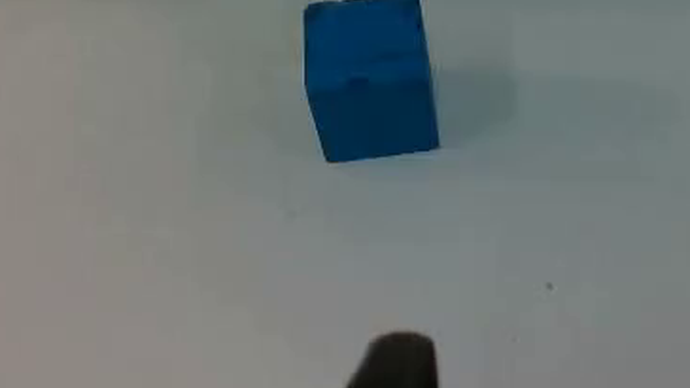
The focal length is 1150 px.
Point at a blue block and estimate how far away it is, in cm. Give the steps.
Location: (369, 89)
Edges: (307, 85), (429, 70)
Apparent span = sqrt((429 - 307)^2 + (85 - 70)^2) = 123 px
Physical span ≈ 4.8 cm
Distance from the camera = focal length * physical span / apparent span = 1150 * 4.8 / 123 = 44.9 cm
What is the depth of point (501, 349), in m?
0.43
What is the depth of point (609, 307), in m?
0.44
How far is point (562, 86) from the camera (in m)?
0.52
